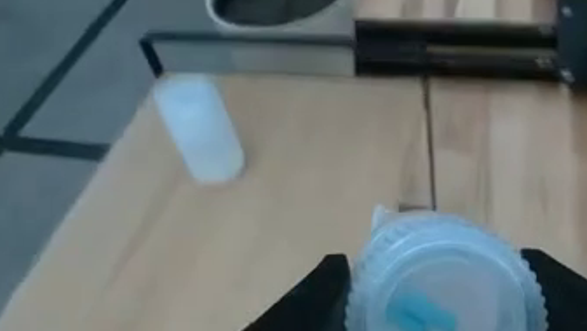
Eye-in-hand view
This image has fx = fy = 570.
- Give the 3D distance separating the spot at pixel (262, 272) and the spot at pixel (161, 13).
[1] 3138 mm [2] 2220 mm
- 2
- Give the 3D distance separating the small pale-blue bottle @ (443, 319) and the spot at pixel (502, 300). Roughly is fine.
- 9 mm
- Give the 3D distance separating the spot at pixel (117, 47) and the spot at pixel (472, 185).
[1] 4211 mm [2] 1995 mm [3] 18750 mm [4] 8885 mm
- 2
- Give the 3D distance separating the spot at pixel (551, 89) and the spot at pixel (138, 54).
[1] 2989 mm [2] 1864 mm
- 2
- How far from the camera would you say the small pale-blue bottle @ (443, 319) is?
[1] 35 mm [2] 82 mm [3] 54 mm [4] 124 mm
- 2
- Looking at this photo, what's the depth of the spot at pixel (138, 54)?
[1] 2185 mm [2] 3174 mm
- 1
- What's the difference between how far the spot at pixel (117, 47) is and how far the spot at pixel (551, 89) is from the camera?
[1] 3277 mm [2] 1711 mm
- 2
